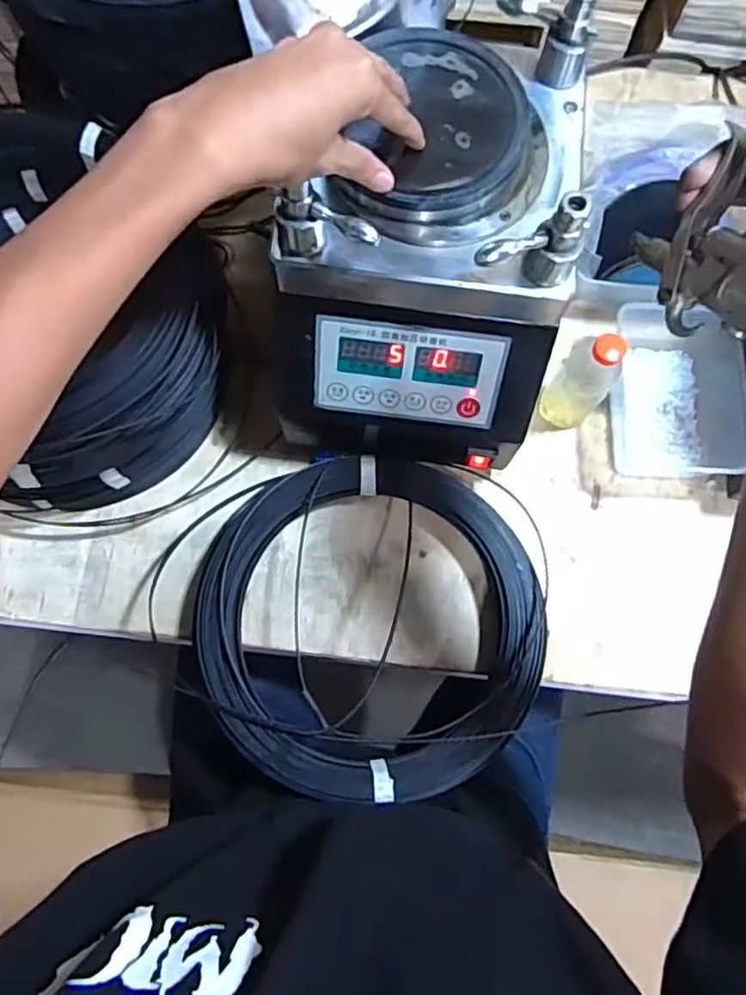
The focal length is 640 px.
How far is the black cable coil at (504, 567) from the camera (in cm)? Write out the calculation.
Opposite edges: (192, 629), (547, 629)
True size ≈ 32.8 cm
Apparent size = 547 − 192 = 355 px
Distance = focal length × true size ÷ apparent size = 640 × 32.8 ÷ 355 = 59.1 cm
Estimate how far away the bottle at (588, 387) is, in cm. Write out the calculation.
Opposite edges: (616, 333), (552, 428)
True size ≈ 10.9 cm
Apparent size = √((616 − 552)² + (428 − 333)²) = 115 px
Distance = focal length × true size ÷ apparent size = 640 × 10.9 ÷ 115 = 60.7 cm
